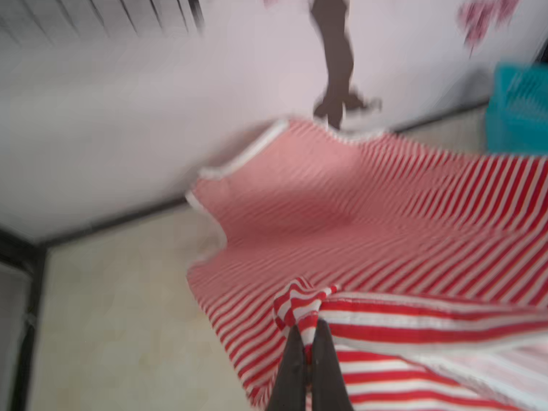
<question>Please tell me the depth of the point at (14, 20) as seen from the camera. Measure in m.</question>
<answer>0.282 m, roughly.</answer>
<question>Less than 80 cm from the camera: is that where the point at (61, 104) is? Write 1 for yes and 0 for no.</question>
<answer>1</answer>
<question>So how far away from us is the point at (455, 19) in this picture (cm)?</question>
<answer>Close to 42.2 cm.</answer>
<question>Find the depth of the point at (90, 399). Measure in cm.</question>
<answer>34.9 cm, roughly.</answer>
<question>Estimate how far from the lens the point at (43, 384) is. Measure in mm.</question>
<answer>It's 366 mm away.</answer>
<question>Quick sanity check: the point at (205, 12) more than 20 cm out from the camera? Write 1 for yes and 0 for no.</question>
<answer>1</answer>
